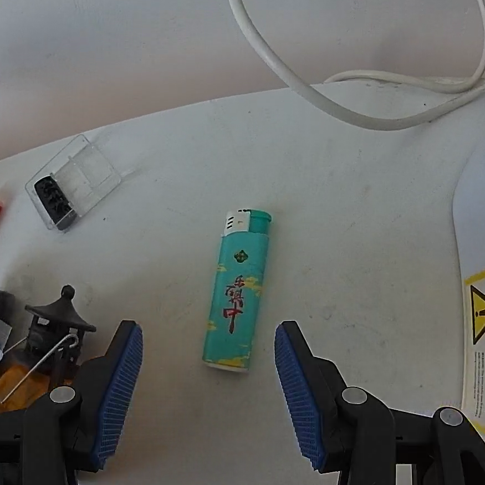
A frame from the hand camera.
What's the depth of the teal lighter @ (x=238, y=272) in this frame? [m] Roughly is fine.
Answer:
0.16 m
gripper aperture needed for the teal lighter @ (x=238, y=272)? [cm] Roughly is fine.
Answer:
2 cm
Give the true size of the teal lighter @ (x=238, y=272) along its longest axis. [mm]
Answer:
78 mm
